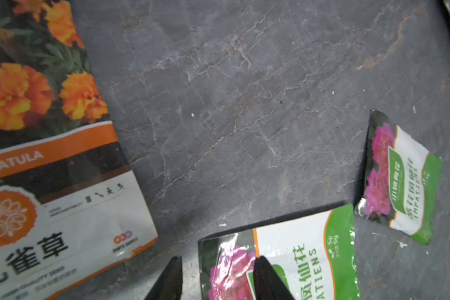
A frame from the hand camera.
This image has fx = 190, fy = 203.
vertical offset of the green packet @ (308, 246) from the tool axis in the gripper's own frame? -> 5 cm down
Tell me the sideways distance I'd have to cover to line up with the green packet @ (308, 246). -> 8 cm to the right
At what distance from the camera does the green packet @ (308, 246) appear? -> 16 cm
